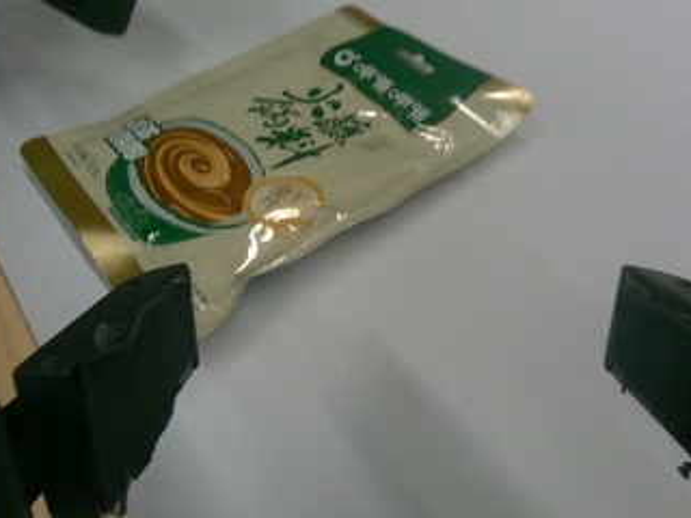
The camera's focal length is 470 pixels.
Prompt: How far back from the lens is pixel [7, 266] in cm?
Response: Around 17.6 centimeters.

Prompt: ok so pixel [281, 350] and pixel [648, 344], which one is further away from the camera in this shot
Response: My answer is pixel [281, 350].

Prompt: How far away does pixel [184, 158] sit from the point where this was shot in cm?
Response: Somewhere near 18.6 centimeters.

